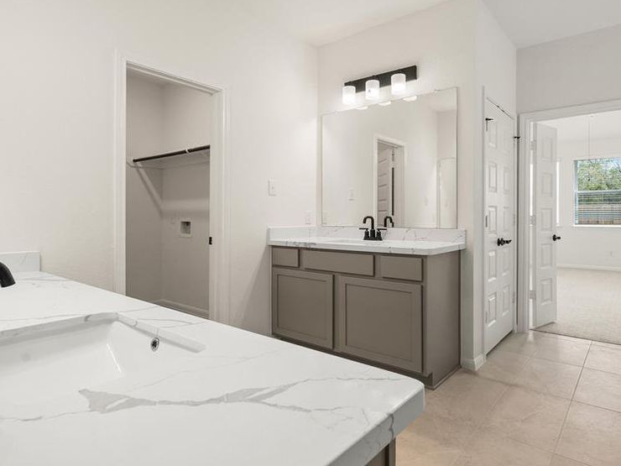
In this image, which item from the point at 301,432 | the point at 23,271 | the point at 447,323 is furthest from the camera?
the point at 447,323

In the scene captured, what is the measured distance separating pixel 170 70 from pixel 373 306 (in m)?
1.92

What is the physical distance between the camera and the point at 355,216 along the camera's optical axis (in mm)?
3357

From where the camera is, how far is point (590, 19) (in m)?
3.04

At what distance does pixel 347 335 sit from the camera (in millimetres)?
2731

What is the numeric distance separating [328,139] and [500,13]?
62.1 inches

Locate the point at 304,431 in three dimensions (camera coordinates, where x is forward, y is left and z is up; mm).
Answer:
(492, 7, -242)

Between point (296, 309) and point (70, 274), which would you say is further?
point (296, 309)

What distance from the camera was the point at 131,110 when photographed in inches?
162

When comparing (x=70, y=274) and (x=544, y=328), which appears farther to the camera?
(x=544, y=328)

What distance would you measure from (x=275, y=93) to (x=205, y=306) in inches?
82.1

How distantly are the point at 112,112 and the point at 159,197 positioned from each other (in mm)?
2266

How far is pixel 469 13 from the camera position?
2.69 metres

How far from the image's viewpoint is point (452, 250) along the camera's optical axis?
260 cm

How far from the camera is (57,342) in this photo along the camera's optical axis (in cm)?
101

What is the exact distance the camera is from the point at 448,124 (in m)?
2.82

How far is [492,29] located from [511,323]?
7.82ft

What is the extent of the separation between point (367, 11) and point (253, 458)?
3185 mm

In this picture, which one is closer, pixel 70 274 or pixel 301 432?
pixel 301 432

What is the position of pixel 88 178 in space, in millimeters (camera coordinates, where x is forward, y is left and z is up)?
(2109, 1142, 281)

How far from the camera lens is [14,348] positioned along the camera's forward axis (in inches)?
37.4

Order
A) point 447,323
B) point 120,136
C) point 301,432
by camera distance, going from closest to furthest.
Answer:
1. point 301,432
2. point 120,136
3. point 447,323

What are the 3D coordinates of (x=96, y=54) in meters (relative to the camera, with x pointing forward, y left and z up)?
(2.12, 1.11, 0.93)
